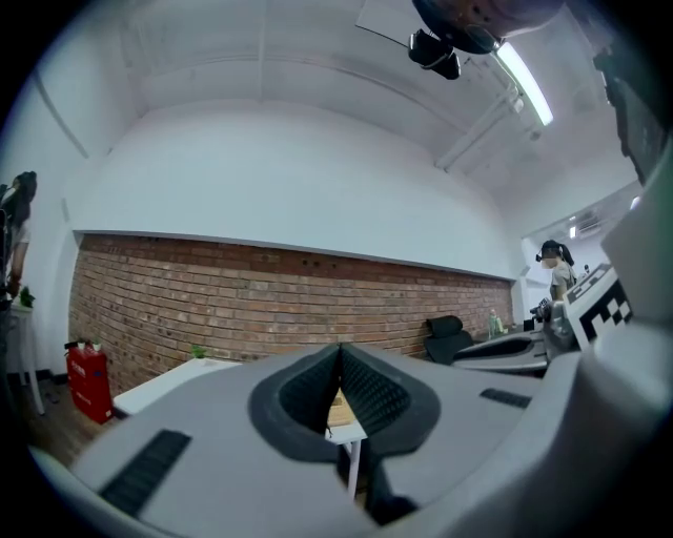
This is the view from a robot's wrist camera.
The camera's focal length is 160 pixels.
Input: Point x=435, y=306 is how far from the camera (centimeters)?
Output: 118.9 cm
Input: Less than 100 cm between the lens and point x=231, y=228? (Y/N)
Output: Y
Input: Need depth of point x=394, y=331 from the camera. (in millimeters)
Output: 1021 mm
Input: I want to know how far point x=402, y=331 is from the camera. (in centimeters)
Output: 103.8 cm
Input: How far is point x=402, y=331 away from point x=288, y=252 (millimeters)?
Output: 942 mm
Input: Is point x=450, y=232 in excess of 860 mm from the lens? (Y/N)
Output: Y
